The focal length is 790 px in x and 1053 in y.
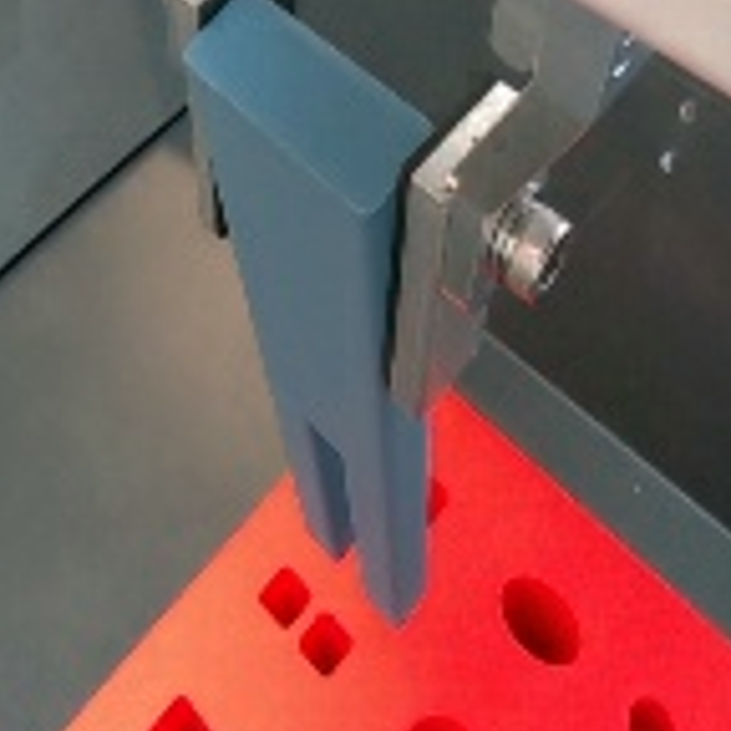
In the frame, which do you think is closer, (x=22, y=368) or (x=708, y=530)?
(x=708, y=530)

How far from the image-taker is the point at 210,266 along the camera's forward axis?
19.71 inches

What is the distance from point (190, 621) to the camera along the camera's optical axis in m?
0.337

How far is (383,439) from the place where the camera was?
0.154 metres

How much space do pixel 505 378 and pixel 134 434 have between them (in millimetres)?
213

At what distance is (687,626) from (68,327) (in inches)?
14.19

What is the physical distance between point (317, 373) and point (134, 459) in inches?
11.91

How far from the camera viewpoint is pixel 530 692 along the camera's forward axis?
327mm

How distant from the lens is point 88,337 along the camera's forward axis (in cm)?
47.3

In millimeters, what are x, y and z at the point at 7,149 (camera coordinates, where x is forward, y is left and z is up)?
(505, 234, 106)

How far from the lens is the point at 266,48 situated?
12.1 cm

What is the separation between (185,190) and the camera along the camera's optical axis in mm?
533

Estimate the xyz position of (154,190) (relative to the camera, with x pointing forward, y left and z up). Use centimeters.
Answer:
(53.3, 14.3, 8.9)

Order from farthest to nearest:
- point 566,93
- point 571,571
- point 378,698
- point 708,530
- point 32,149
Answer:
point 32,149, point 708,530, point 571,571, point 378,698, point 566,93

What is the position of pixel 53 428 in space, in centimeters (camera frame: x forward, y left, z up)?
(44.1, 18.0, -2.7)

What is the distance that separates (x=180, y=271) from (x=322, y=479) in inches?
12.61

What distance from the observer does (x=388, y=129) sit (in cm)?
11.3

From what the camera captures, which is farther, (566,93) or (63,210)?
(63,210)

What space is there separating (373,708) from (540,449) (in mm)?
167

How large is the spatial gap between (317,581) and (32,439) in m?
0.195

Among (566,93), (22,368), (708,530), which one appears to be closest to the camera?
(566,93)

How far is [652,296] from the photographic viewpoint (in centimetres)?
42.3

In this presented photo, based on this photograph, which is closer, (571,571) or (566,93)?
(566,93)
